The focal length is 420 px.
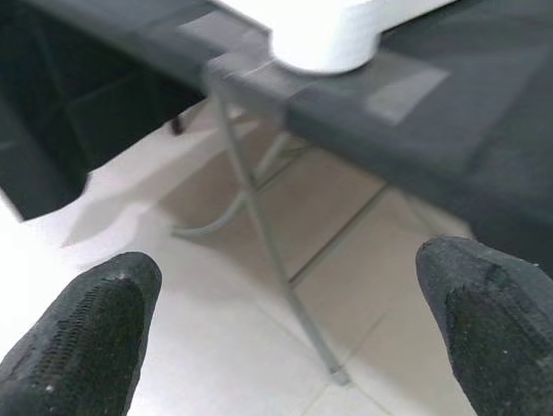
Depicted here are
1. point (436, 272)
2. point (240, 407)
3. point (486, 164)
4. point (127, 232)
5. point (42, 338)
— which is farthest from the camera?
point (127, 232)

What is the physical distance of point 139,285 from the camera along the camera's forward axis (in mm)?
83

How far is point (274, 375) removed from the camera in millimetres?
761

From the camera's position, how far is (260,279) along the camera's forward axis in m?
0.872

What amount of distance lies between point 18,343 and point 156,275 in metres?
0.036

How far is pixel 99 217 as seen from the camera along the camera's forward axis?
0.995m

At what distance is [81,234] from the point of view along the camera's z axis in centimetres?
96.0

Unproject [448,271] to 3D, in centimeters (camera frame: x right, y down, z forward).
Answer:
(3.5, 1.3, 8.5)

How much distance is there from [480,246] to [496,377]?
0.027 m

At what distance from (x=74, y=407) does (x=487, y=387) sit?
6.8 cm

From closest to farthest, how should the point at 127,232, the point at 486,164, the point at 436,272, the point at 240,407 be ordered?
the point at 436,272 → the point at 486,164 → the point at 240,407 → the point at 127,232

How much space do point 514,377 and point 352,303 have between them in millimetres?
801

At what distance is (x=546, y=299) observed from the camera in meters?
0.068

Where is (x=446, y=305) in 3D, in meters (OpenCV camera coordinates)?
(0.034, 0.020, 0.084)

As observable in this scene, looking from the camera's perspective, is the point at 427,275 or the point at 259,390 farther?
the point at 259,390

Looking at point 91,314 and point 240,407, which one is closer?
point 91,314

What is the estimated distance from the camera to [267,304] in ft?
2.758

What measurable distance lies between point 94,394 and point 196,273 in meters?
0.838

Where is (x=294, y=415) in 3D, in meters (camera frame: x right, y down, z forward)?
(0.032, 0.366, 0.721)

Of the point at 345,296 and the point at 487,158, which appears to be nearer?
the point at 487,158

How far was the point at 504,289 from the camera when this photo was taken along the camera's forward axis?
7.2cm

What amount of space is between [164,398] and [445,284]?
756mm

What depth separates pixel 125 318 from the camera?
7.6 cm
